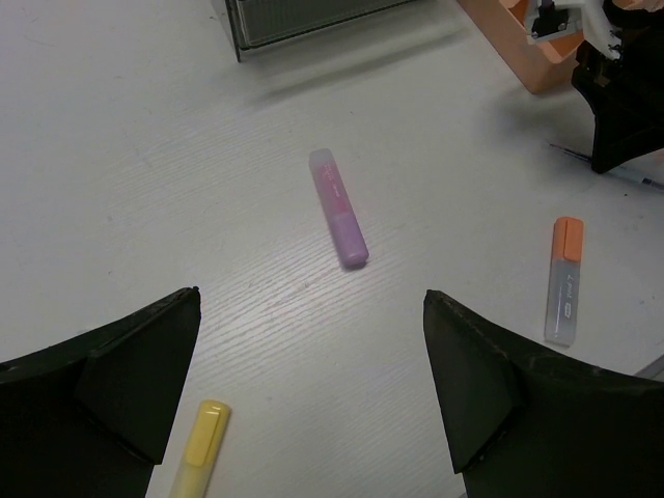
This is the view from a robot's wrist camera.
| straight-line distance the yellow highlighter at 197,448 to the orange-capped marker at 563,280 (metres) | 0.330 |
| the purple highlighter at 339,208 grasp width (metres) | 0.023 |
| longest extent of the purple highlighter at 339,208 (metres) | 0.120 |
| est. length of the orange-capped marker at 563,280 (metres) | 0.115 |
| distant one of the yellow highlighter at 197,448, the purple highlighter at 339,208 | purple highlighter |
